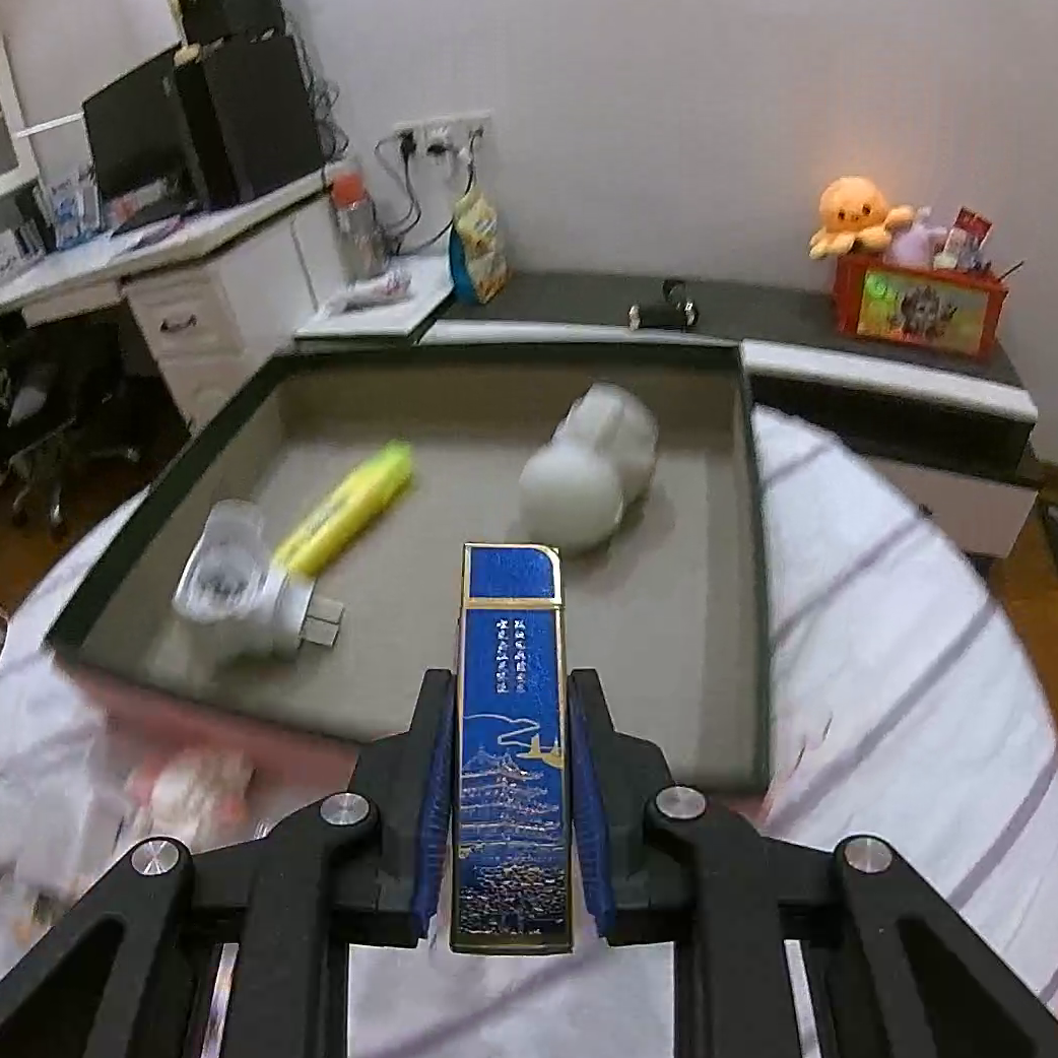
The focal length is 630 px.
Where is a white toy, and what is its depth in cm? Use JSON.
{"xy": [599, 467], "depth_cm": 26.1}
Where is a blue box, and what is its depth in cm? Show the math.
Location: (512, 751)
Endpoints: (460, 748), (565, 751)
Size in the image = √((565 - 460)² + (751 - 748)²) = 105 px
Real size ≈ 1.7 cm
Distance = focal length · real size / size in the image = 630 · 1.7 / 105 = 10.2 cm
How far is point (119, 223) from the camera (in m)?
1.585
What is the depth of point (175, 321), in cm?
111.6
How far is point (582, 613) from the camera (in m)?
0.257
